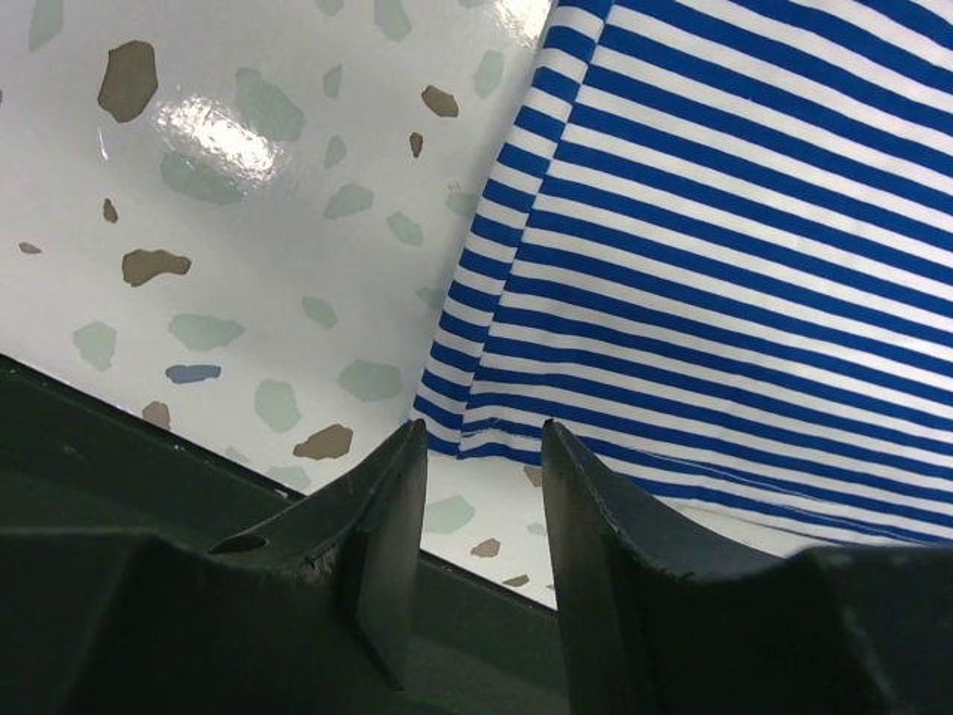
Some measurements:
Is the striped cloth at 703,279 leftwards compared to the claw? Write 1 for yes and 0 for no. 0
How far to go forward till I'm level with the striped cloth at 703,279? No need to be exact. 2 in
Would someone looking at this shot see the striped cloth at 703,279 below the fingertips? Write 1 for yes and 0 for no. 0
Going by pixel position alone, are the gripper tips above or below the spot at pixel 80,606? above
